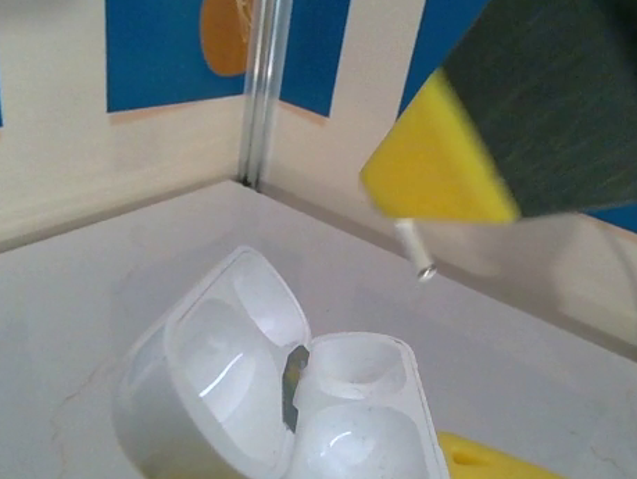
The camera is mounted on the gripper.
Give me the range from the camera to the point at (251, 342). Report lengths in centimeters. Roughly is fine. About 8 cm
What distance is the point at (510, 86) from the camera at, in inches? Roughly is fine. About 4 in
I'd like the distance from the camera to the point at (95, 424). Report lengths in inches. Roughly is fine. About 17 in
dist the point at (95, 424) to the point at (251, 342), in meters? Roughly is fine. About 0.40 m
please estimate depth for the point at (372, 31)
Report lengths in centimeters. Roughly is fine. About 76 cm
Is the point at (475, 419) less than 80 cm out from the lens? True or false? True
